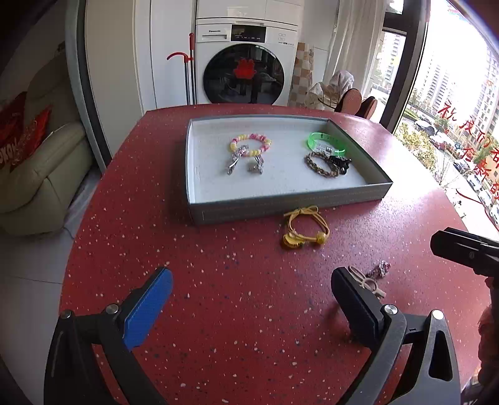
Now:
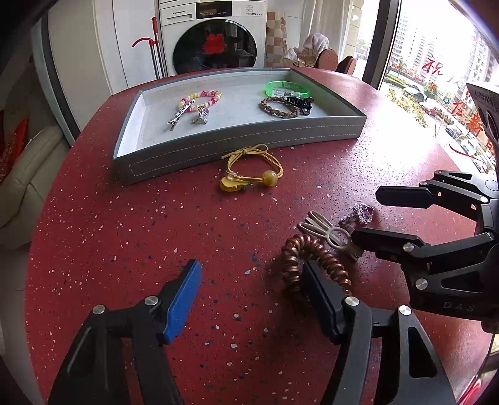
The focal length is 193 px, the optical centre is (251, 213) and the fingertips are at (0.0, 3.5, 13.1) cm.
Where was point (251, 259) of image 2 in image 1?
[308, 302]
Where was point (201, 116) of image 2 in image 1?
[259, 166]
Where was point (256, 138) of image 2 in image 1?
[311, 201]
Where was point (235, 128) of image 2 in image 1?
[299, 195]
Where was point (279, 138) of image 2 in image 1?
[326, 201]
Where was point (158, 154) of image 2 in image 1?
[230, 206]
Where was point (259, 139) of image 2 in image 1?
[313, 202]
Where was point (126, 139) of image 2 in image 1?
[189, 178]
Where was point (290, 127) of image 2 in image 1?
[337, 193]
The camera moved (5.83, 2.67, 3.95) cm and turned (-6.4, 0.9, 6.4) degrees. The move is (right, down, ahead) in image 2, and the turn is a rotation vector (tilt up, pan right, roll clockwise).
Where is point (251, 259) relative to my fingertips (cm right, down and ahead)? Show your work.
In image 1: (308, 302)
Lens distortion: too large to triangulate
Depth by eye ≈ 13.0 cm
Right of the camera = (x - centre x) · depth / focal length = (251 - 251) · 13.0 / 193 = 0.0 cm
Down from the camera = (y - centre y) · depth / focal length = (259 - 213) · 13.0 / 193 = 3.1 cm
From the fingertips = (right, down, depth) - fingertips = (0.0, 3.1, 13.0) - (0.0, 3.5, 13.1) = (0.0, -0.4, -0.1) cm
Would closing now pinch that exact spot? yes
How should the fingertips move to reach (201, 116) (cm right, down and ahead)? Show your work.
In image 1: (259, 166)
Lens distortion: too large to triangulate
Depth by eye ≈ 20.9 cm
Right of the camera ≈ -6.1 cm
Down from the camera ≈ -11.9 cm
From the fingertips = (right, down, depth) - fingertips = (-6.1, -11.9, 20.9) - (0.0, 3.5, 13.1) = (-6.1, -15.4, 7.8) cm
Would closing now pinch that exact spot? no
